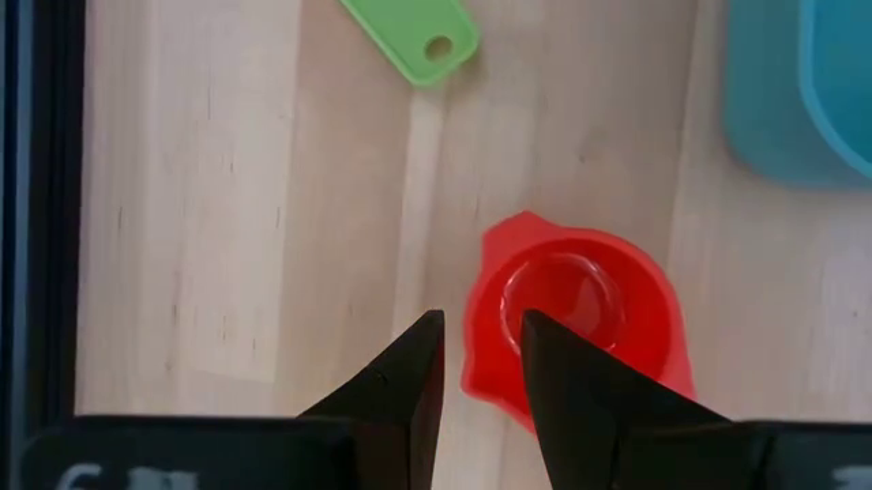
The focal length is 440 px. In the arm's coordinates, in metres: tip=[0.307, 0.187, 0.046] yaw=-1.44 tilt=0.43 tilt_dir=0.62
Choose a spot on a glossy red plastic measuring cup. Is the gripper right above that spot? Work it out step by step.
Glossy red plastic measuring cup: at (574, 272)
Going straight down, the gripper lands at: (496, 309)
Error right in the image ≈ 0.026 m
Error up in the image ≈ 0.013 m
Image right, in the arm's axes = (cos(yaw), sin(yaw)) = (cos(-1.44), sin(-1.44)) = (0.130, -0.991)
Image up, in the arm's axes = (-sin(yaw), cos(yaw)) = (0.991, 0.130)
Move = error right × image right + error up × image up = 0.026 × (0.130, -0.991) + 0.013 × (0.991, 0.130) = (0.016, -0.024) m
Goal = tip + move = (0.307, 0.187) + (0.016, -0.024) = (0.323, 0.163) m
Distance to move = √(0.016² + (-0.024)²) = 0.029 m
Lined up (within 0.02 m)? 0.029 ≥ 0.02, so no
